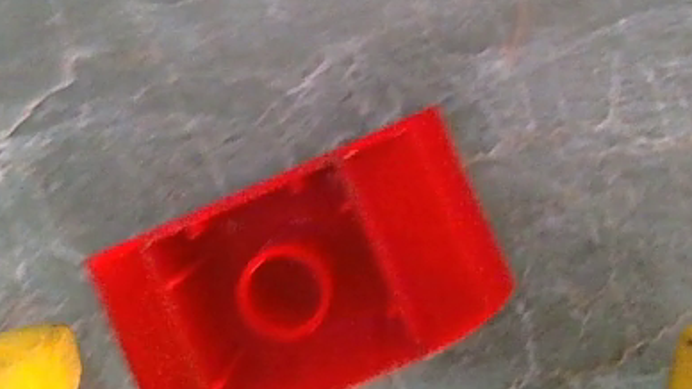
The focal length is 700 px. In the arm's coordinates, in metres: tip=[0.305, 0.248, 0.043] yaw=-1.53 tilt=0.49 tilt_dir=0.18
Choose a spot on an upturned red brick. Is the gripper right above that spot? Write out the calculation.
Upturned red brick: at (304, 291)
Where the gripper would land: (378, 347)
Offset right in the image ≈ -0.011 m
Offset up in the image ≈ 0.006 m
Image right, in the arm's axes = (cos(yaw), sin(yaw)) = (cos(-1.53), sin(-1.53)) = (0.041, -0.999)
Image up, in the arm's axes = (-sin(yaw), cos(yaw)) = (0.999, 0.041)
Move = offset right * image right + offset up * image up = -0.011 * (0.041, -0.999) + 0.006 * (0.999, 0.041) = (0.006, 0.011) m
Goal = tip + move = (0.305, 0.248) + (0.006, 0.011) = (0.311, 0.259) m
Distance to move = sqrt(0.006^2 + 0.011^2) = 0.013 m
Lined up (within 0.02 m)? 0.013 < 0.02, so yes
